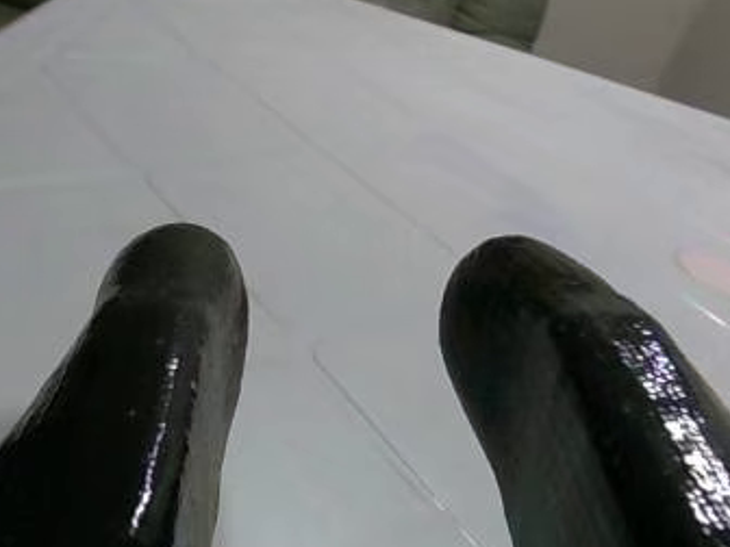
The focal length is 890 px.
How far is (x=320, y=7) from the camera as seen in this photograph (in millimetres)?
737

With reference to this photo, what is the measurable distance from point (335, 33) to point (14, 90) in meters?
0.34

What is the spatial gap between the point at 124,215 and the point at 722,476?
10.88 inches

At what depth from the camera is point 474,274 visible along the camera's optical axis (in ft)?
0.33

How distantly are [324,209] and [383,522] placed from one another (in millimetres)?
176

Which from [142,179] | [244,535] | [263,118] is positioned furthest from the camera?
[263,118]

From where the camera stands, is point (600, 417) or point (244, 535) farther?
point (244, 535)

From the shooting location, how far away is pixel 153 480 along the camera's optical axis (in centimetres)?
6.1

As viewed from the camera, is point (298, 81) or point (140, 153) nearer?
point (140, 153)

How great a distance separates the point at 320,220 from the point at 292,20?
0.35 m

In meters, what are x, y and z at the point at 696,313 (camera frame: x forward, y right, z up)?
(0.419, 0.150, -0.017)

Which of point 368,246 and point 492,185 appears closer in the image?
point 368,246

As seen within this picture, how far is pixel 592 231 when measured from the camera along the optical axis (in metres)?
0.47

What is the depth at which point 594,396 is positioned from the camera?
73mm

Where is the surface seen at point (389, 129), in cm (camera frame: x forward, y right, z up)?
(50.5, 1.5, 8.3)

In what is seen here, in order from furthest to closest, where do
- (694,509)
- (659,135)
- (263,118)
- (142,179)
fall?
(659,135), (263,118), (142,179), (694,509)

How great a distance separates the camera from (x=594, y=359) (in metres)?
0.07

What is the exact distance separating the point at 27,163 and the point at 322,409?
15.4 cm

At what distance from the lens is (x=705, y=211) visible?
0.56m

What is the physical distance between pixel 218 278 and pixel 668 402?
4.5 cm

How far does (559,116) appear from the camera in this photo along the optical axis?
2.196 feet

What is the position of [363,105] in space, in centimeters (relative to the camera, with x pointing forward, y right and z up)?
(52.8, 0.0, 10.2)

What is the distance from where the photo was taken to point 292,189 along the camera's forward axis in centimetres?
38.6
